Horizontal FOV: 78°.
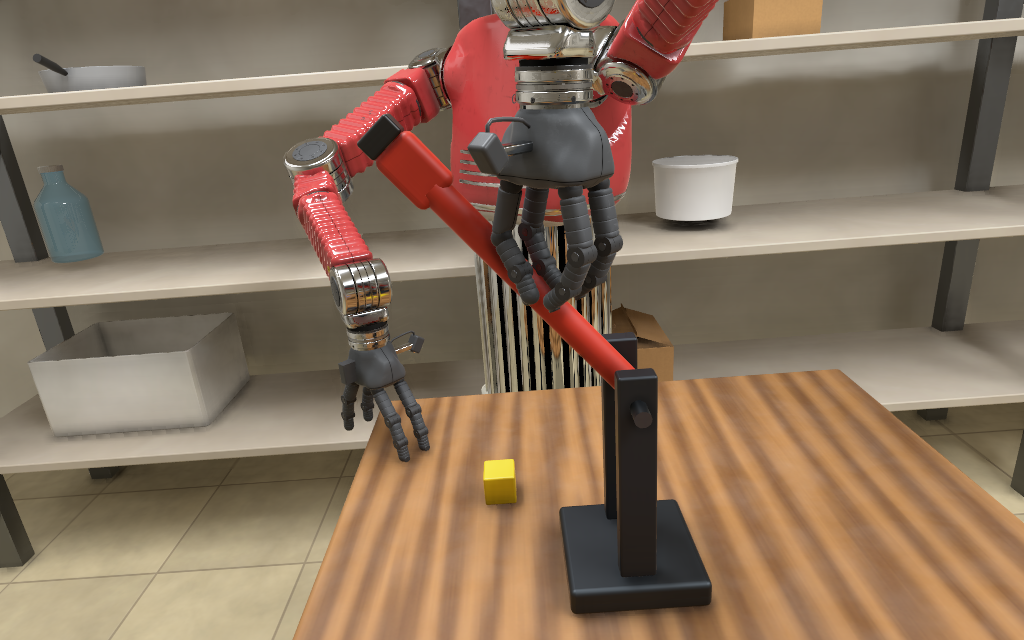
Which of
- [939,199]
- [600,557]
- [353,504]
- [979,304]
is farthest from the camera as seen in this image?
[979,304]

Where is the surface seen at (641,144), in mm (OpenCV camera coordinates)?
(457, -619, 2224)

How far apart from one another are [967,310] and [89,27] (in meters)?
3.315

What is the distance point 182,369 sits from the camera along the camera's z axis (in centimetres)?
191.9

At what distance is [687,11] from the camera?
773mm

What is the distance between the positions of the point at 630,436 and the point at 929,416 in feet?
7.714

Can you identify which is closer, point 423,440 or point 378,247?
point 423,440

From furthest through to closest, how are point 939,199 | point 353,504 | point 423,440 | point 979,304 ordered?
1. point 979,304
2. point 939,199
3. point 423,440
4. point 353,504

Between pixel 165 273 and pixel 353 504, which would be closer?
pixel 353 504

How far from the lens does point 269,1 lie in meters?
2.053

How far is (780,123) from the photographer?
2.206 meters

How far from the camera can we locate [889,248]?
2.366 metres

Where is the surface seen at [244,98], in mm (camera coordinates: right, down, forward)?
(-913, -756, 2154)

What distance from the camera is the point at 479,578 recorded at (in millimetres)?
684

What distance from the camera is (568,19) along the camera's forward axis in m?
0.434

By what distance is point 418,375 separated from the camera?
2.241m

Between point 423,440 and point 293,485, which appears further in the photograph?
point 293,485

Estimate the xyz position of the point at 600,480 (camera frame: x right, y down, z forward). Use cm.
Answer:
(11.7, 21.3, 83.6)

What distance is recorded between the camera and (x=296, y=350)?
247.4 centimetres

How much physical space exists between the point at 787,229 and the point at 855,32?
0.519m

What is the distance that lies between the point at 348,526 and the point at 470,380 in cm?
139.0

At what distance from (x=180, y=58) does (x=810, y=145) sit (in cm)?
218.3

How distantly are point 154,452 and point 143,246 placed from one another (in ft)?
2.826
